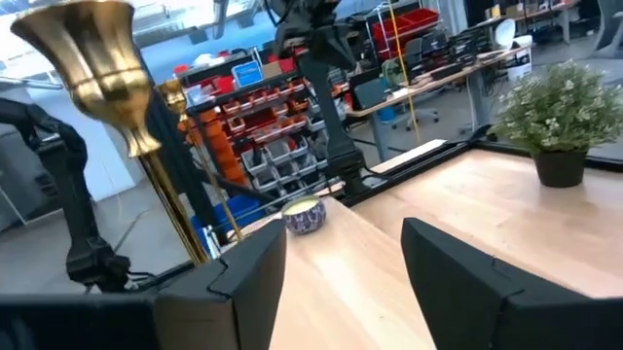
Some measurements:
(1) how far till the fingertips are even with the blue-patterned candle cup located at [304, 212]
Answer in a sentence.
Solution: Ignoring sideways offset, the blue-patterned candle cup located at [304, 212] is ahead of the fingertips along the approach axis by 28.5 cm.
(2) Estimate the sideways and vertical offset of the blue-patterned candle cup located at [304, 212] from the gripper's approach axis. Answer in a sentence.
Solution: To line the gripper up with the blue-patterned candle cup located at [304, 212] in its own frame, it should move 2.3 cm to the left and 13.9 cm down.
